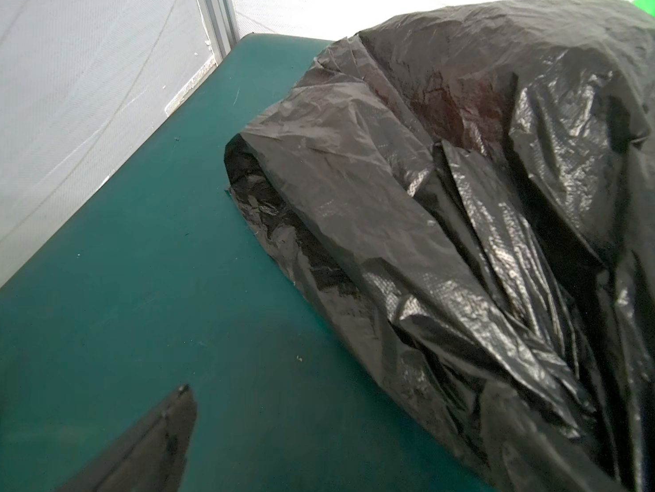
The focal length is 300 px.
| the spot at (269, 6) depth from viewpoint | 15.0 in. |
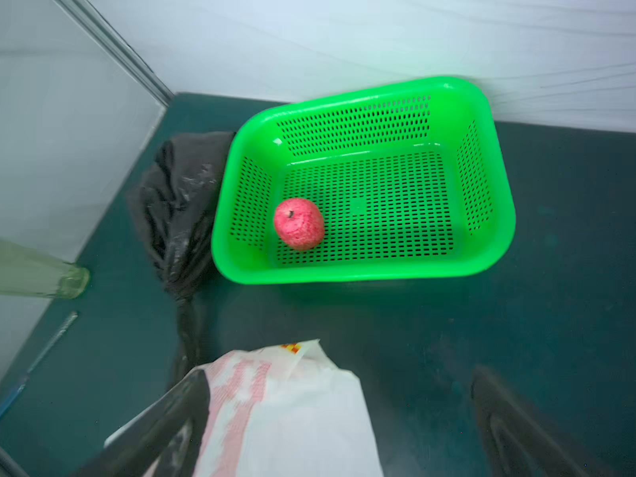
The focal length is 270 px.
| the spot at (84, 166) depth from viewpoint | 23.3 in. |
